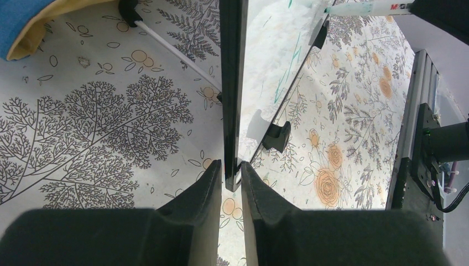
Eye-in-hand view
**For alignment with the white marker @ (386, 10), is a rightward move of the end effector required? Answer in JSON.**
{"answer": true}

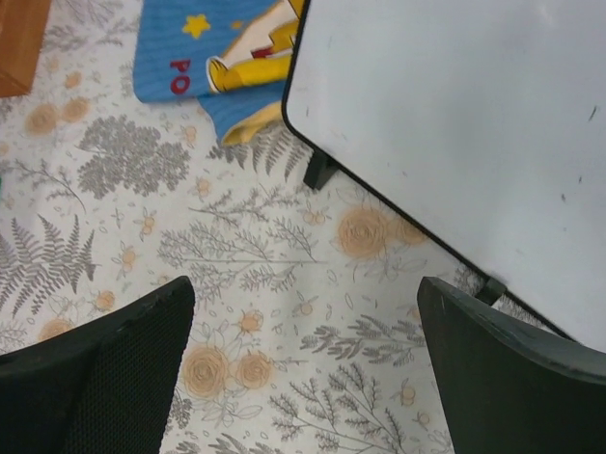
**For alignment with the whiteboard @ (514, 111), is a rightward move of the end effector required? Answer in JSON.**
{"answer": true}

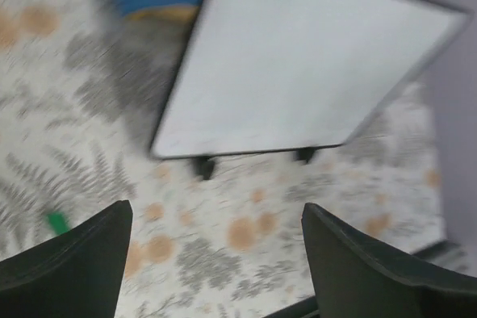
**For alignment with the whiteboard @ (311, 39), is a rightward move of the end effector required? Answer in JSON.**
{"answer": true}

